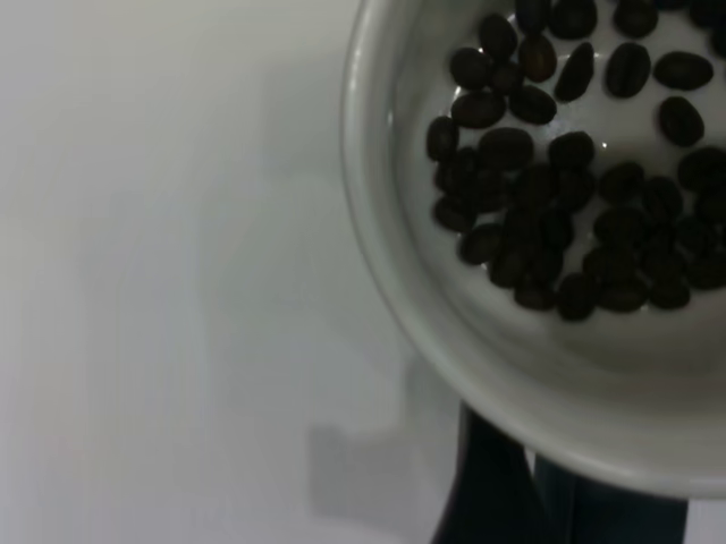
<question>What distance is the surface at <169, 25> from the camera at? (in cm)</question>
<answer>19.3 cm</answer>
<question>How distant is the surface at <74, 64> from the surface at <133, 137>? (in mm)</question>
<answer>27 mm</answer>
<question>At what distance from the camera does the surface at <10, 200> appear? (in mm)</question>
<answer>211 mm</answer>
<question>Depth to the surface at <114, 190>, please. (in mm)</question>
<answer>204 mm</answer>
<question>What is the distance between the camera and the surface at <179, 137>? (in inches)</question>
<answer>7.7 in</answer>
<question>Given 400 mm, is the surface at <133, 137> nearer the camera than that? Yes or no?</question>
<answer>yes</answer>
